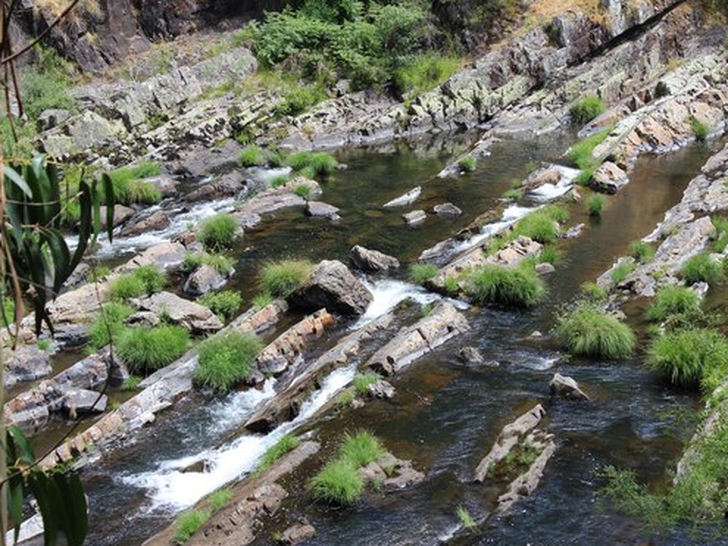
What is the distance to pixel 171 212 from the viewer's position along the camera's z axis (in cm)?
2574

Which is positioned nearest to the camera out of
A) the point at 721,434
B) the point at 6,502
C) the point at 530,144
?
the point at 6,502

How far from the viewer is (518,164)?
98.5 ft

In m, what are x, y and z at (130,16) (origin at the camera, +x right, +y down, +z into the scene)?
(-11.02, -12.08, 39.11)

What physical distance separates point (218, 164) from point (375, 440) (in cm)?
2051

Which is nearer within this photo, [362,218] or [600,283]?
[600,283]

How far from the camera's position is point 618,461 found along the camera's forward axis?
11804 mm

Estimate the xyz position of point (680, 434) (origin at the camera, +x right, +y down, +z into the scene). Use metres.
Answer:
(4.78, 2.45, 12.30)

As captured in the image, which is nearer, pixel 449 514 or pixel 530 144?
pixel 449 514

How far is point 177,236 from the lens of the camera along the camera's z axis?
23.2m

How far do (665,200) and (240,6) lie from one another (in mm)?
26373

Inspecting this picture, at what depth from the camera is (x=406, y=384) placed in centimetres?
1482

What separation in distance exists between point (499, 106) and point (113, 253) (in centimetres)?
2191

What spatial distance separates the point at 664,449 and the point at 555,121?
25996mm

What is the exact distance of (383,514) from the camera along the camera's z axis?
11.2 m

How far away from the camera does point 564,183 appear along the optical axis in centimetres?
2692

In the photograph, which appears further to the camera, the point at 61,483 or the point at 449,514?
the point at 449,514

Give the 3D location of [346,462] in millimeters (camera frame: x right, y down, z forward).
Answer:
(-254, 2759, 11989)

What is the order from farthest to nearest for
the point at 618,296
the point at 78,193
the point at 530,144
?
the point at 530,144 → the point at 618,296 → the point at 78,193

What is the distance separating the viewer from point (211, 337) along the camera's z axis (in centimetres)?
1641

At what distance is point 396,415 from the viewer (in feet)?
45.4

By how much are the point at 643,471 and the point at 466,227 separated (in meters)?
12.3

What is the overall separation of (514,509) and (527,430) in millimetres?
2028
